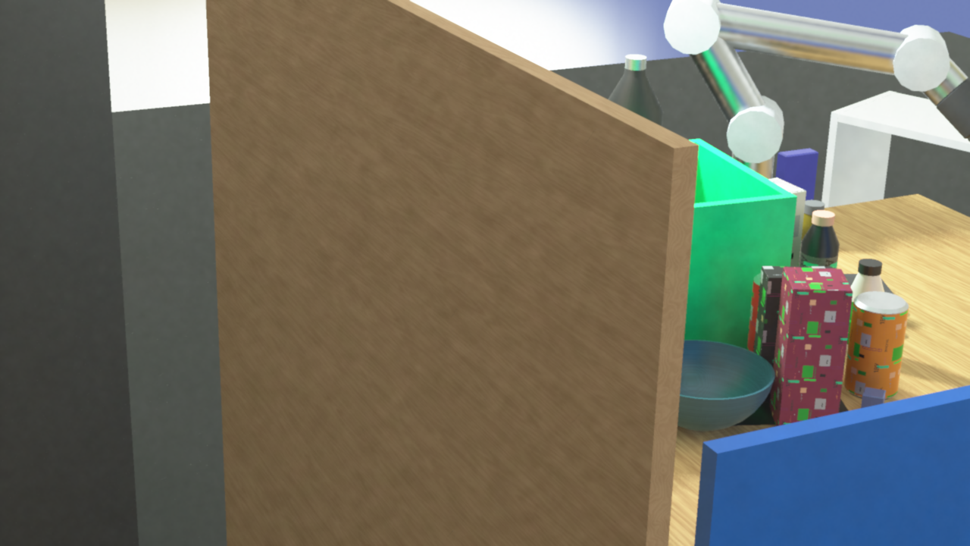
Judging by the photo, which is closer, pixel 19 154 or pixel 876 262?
pixel 876 262

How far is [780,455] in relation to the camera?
123.4 centimetres

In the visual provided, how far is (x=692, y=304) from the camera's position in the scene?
6.575 ft

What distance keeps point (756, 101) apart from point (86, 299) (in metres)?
1.288

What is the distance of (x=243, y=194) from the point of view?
2.049 m

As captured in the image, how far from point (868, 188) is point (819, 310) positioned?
1460 millimetres

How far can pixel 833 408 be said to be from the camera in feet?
6.120

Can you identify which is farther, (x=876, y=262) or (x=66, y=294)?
(x=66, y=294)

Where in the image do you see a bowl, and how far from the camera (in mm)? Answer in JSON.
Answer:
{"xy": [721, 380], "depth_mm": 1956}

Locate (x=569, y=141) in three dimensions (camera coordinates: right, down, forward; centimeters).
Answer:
(6.5, -10.1, 122.7)

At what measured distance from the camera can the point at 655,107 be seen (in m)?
2.286

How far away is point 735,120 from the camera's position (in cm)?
238.5

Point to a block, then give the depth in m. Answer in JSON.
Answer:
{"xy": [872, 397], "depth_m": 1.923}

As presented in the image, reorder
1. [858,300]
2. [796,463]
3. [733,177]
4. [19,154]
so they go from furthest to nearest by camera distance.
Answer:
[19,154], [733,177], [858,300], [796,463]

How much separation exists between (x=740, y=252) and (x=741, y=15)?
0.513m

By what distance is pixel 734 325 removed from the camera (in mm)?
2039

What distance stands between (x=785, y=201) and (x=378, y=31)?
672 mm

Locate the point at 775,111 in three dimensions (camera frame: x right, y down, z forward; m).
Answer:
(0.439, -0.244, 2.413)

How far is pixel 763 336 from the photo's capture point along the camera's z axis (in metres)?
1.922
